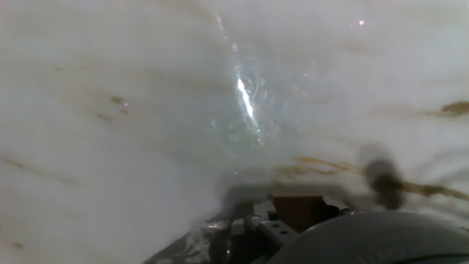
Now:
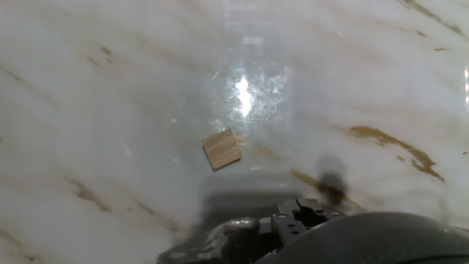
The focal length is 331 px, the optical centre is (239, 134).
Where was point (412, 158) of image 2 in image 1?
out of view
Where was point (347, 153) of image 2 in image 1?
[446, 141]
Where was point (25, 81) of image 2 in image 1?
[30, 164]
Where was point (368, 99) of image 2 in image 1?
[452, 67]
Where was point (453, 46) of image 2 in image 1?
out of view
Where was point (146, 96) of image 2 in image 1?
[179, 141]
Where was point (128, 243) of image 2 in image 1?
out of view
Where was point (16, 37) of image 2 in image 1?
[4, 115]
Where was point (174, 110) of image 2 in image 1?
[217, 148]
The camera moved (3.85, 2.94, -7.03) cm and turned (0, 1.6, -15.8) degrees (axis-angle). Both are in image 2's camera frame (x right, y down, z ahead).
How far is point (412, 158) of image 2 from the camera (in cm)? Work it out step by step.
In image 1: out of view, so can't triangulate
Estimated depth: about 34.0 cm
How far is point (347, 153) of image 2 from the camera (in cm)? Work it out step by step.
In image 1: (446, 141)
Lens distortion: small
With the camera's turn undone = (446, 141) rotated by (0, -1.6, 15.8) degrees = (424, 195)
Shift in x = 424 - 347 = 77 px
Pixels from centre = 424 - 239 = 185 px
Depth = (focal length * move right - pixels from centre * move ahead) / shift = (331 * 3.85 - 185 * (-7.03)) / 77 = (1274.35 - (-1300.55)) / 77 = 2574.9 / 77 = 33.4 cm
